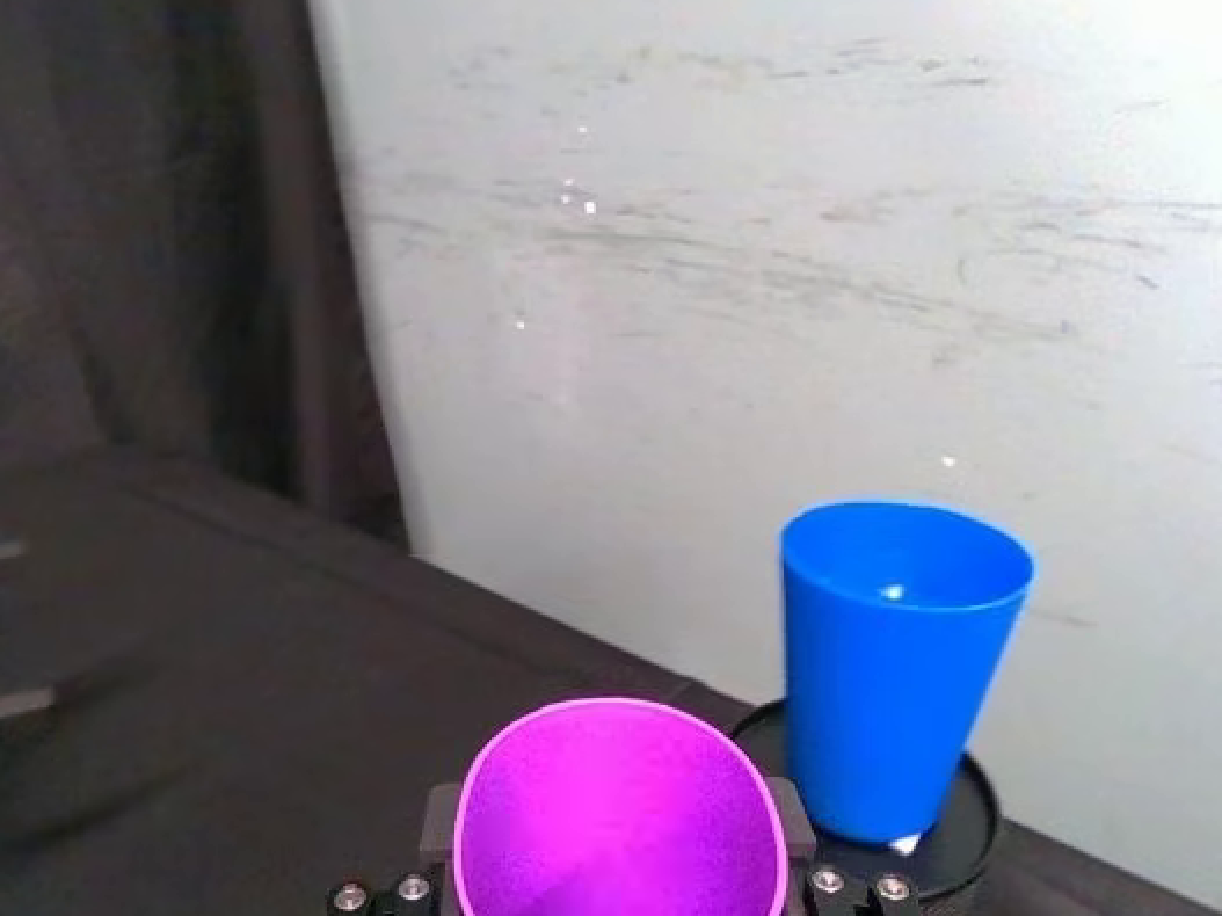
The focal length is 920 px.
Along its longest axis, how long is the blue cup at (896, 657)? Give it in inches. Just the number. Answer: 3.7
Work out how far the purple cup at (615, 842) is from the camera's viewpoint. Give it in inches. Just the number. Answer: 6.7
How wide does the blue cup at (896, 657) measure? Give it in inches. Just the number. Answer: 2.0
